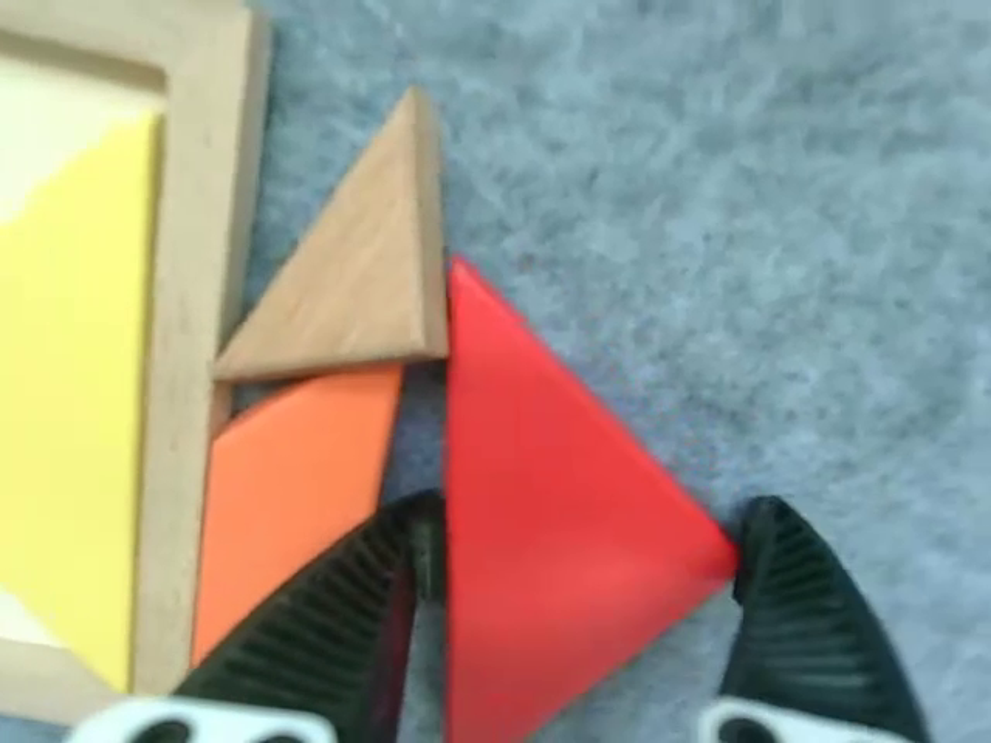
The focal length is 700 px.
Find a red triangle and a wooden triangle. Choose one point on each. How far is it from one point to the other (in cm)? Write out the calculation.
Red triangle: at (558, 527), depth ≈ 10.3 cm
Wooden triangle: at (356, 294), depth ≈ 8.8 cm
Offset in the image plane ≈ 4.2 cm
Depth offset = 10.3 - 8.8 = 1.5 cm
Straight-line distance = √(offset in the image plane² + depth offset²) = √(4.2² + 1.5²) = 4.5 cm
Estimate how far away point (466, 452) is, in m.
0.099
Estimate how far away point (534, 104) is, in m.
0.091
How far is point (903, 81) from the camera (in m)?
0.090
